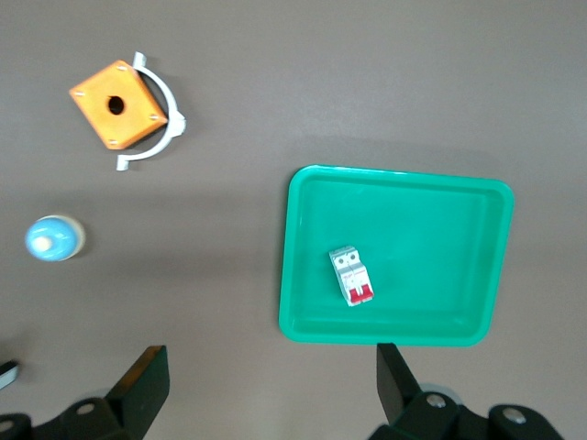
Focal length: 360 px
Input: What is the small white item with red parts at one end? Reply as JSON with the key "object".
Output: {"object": "circuit breaker"}
Input: Tell me how far it is between the breaker seen at [350, 276] and the green tray seen at [440, 221]. Use cm. Round it.
Output: About 17 cm apart.
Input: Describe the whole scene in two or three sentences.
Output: A green tray with a small white and red circuit breaker in it sits on a plain grey surface. To the left are an orange-yellow square block with a dark hole beside a white curved piece, a round blue and white object, and part of a small item at the edge of the view. Two black gripper fingers reach in from the bottom.
Input: Estimate depth: the green tray seen at [440, 221]. Use cm. Round it.
Output: Close to 54 cm.
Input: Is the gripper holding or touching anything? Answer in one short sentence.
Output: No, the gripper is open and doesn't appear to be holding or touching anything.
Input: Could you estimate how far the spot at pixel [545, 287] is from the camera? Use cm. Round it.
Output: That's 58 cm.
